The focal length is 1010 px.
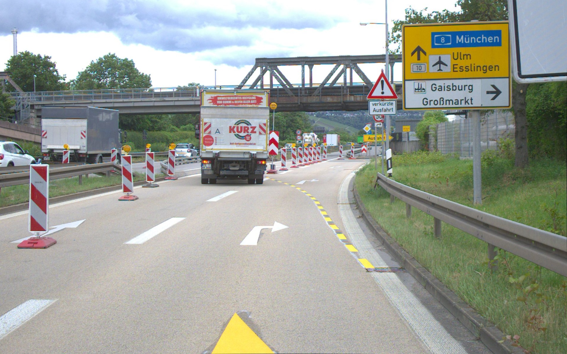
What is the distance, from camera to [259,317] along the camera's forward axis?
9.37 metres

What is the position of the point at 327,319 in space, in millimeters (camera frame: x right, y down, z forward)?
(427, 1346, 9345)

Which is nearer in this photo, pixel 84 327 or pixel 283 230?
pixel 84 327

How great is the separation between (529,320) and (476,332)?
0.80m

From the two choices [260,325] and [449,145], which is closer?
[260,325]

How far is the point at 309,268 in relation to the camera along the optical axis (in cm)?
1318

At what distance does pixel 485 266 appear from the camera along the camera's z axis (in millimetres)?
11453

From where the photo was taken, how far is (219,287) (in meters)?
11.3

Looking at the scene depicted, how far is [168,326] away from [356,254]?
6.33m

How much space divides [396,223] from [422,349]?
966 centimetres

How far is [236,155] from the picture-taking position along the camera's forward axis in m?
36.6

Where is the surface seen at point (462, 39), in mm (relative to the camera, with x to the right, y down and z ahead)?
(4167, -3079, 23319)

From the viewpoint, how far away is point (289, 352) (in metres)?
7.86

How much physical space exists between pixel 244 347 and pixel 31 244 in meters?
8.11

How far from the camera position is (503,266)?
10903mm

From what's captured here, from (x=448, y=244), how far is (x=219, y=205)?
1272 cm

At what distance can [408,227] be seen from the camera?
16628 millimetres

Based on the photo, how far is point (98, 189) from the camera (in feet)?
101

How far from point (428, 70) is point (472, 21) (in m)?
5.89

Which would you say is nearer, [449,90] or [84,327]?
[84,327]

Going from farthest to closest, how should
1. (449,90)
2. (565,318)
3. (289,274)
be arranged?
(449,90) > (289,274) > (565,318)

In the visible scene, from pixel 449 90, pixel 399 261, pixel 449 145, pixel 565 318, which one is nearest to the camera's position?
pixel 565 318

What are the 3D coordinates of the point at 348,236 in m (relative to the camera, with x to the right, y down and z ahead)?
(1.18, 1.10, 17.78)
